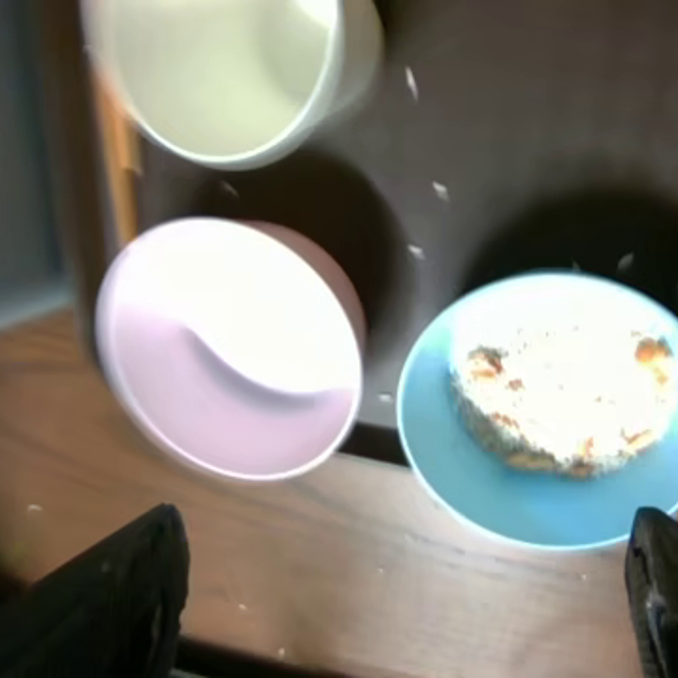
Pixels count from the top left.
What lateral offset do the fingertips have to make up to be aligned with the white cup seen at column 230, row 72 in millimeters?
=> Left 62mm
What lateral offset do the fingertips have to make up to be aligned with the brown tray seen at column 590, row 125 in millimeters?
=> Right 72mm
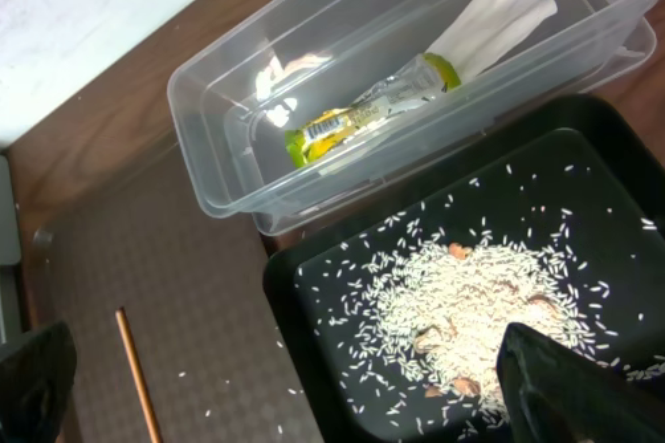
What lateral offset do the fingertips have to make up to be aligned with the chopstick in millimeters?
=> Left 172mm
